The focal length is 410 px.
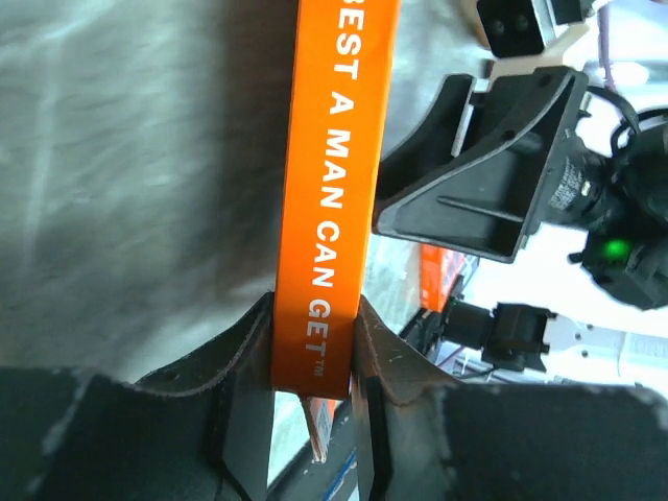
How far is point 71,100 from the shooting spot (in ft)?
0.345

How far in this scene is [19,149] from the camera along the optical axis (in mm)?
98

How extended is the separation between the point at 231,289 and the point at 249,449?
9.5 centimetres

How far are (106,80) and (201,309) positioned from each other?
9.0 centimetres

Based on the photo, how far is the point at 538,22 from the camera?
22.7 centimetres

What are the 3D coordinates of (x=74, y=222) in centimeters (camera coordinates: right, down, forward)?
(-7.2, -0.8, 11.3)

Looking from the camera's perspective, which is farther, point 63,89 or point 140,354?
point 140,354

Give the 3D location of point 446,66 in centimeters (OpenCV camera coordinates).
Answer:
(10.3, -17.0, 36.8)

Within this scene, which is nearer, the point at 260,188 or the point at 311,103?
the point at 311,103

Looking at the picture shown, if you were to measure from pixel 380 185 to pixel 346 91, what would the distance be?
0.144 m

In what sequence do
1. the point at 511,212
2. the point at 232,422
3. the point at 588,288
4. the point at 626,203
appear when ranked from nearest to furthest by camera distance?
the point at 232,422, the point at 511,212, the point at 626,203, the point at 588,288

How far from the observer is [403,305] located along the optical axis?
43.0cm

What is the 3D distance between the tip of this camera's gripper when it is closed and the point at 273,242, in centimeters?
6.0

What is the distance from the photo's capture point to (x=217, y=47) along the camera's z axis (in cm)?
14.2

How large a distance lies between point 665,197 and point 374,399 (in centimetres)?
25.5

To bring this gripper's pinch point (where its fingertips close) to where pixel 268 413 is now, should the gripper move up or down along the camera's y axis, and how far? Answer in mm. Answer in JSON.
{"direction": "down", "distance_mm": 29}

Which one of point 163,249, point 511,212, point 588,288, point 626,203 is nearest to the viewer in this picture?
point 163,249

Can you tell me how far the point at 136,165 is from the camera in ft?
0.412

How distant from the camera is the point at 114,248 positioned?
126mm

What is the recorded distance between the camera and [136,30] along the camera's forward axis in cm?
11.6

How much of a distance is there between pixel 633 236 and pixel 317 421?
0.268 m

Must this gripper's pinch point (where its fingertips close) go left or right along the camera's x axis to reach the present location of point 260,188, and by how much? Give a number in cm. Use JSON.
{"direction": "left", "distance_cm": 2.6}

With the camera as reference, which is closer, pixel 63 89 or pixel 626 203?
pixel 63 89

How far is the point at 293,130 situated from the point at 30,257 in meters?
0.076

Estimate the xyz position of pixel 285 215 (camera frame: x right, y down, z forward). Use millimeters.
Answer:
(-13, -10, 113)

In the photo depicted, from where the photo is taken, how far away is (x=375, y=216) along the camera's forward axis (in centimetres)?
19.7

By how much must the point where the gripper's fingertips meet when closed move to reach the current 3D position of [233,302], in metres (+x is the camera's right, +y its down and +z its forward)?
(-0.039, 0.004, 0.034)
